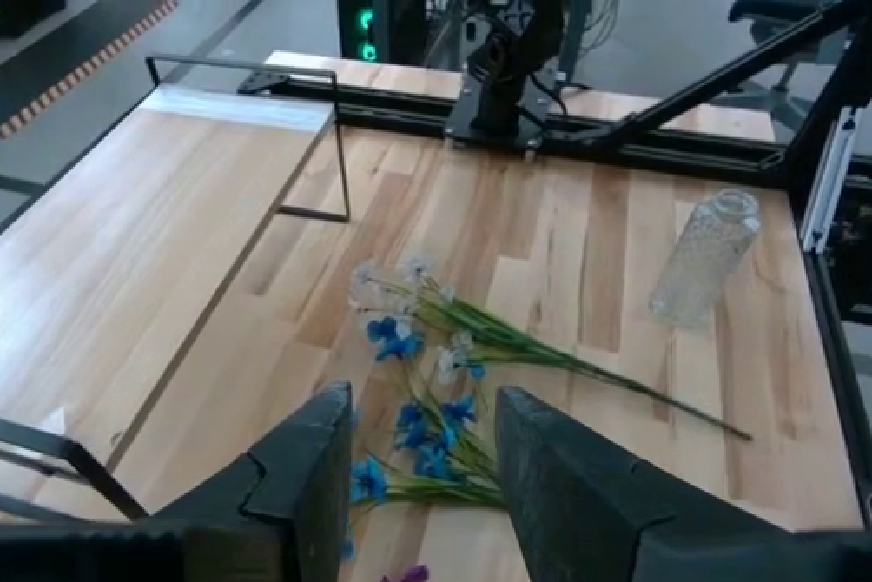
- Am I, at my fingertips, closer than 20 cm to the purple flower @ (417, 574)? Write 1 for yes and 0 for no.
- 0
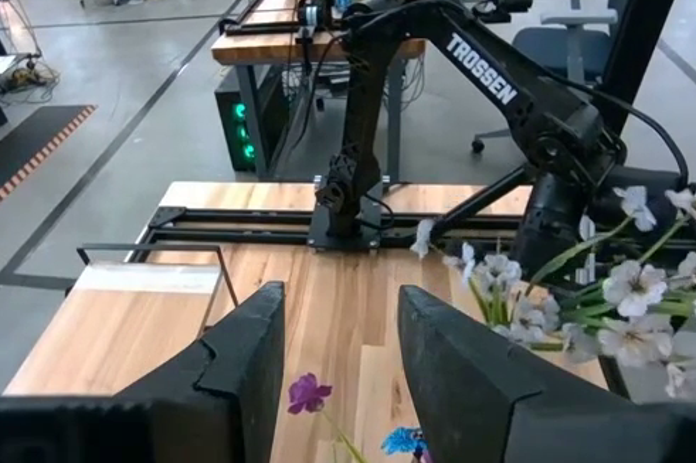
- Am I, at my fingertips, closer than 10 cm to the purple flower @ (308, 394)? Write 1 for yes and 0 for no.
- 0
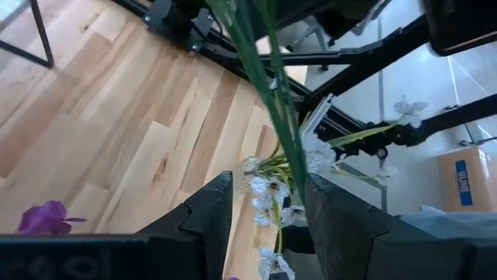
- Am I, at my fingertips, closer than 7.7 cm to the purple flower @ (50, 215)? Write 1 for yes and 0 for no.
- 0
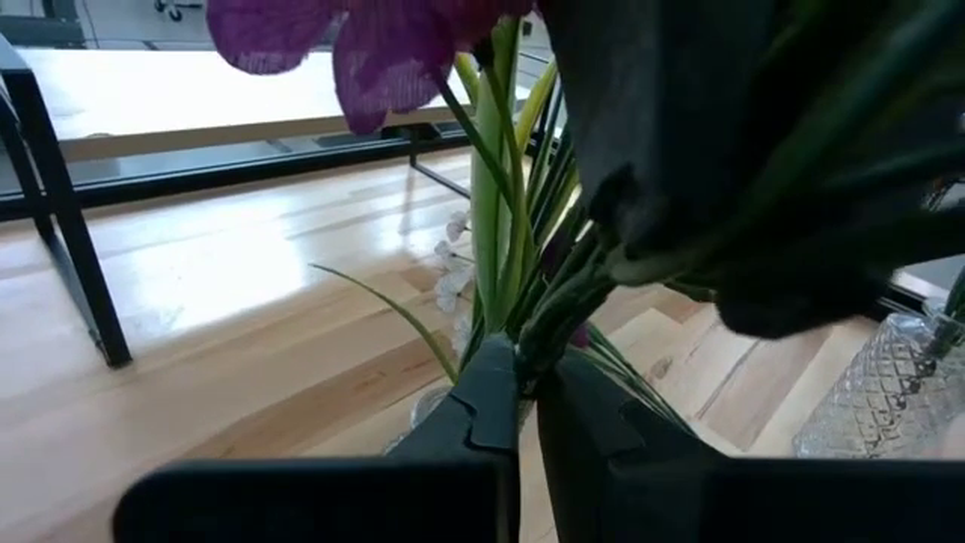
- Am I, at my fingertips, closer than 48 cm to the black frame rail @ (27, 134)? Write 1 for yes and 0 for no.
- 1
